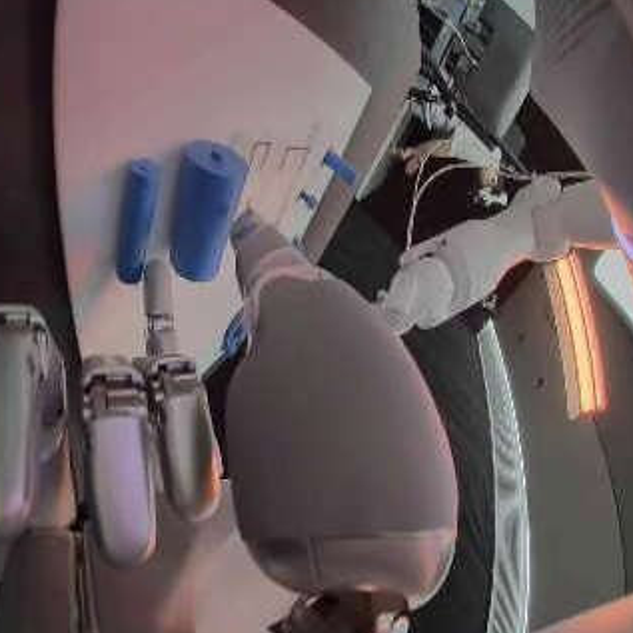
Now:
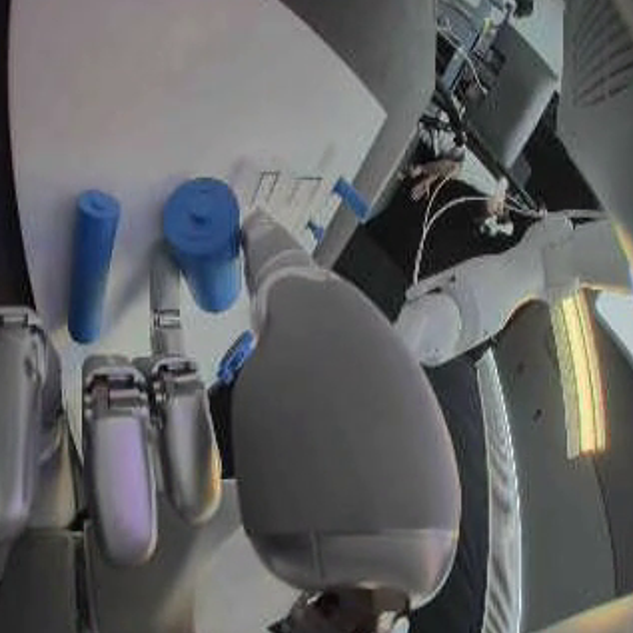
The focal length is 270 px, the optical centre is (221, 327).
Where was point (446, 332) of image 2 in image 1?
[439, 295]
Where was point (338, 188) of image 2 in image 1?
[328, 160]
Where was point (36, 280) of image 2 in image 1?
[73, 246]
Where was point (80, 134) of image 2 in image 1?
[109, 122]
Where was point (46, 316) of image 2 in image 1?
[77, 281]
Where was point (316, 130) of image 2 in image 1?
[303, 108]
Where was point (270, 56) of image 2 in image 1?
[259, 47]
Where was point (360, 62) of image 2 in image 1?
[341, 43]
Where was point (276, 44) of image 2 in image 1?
[264, 37]
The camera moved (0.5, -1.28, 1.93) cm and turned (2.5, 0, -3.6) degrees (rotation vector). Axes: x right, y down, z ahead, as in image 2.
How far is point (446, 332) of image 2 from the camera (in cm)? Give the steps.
Match in image 1: (439, 295)
Lens distortion: too large to triangulate
Depth by eye ≈ 31.4 cm
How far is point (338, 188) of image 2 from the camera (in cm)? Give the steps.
Match in image 1: (328, 160)
Lens distortion: too large to triangulate
Depth by eye ≈ 25.2 cm
